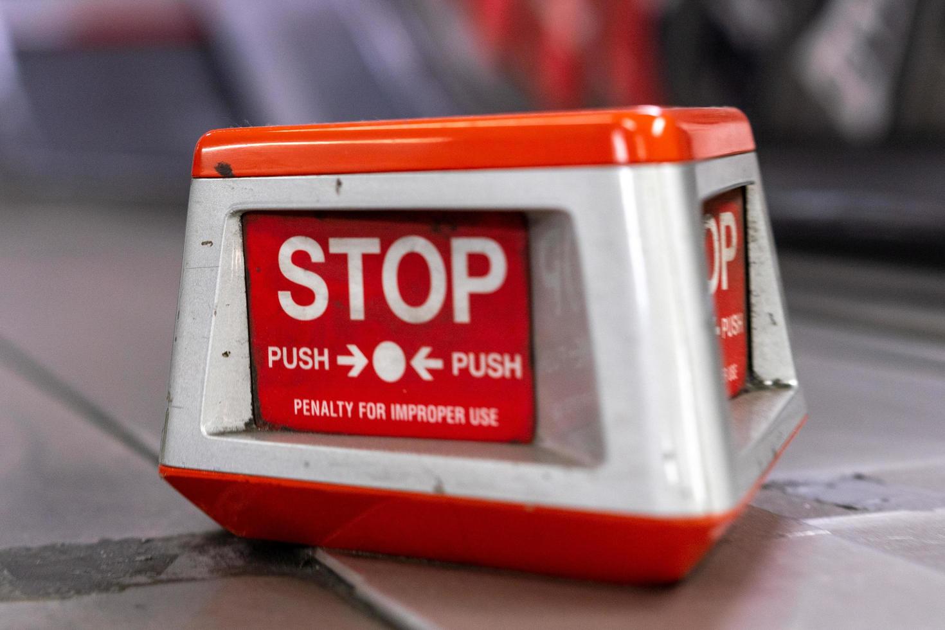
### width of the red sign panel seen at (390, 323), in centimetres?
It measures about 8.4 centimetres.

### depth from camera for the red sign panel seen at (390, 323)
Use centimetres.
41.7 centimetres or so.

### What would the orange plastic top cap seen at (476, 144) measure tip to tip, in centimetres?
Roughly 15.5 centimetres.

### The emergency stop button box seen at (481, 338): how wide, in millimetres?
I'd put it at 175 millimetres.

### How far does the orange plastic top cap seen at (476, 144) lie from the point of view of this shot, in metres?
0.389 metres, roughly.

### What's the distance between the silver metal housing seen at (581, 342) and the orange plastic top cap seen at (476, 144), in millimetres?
~62 millimetres

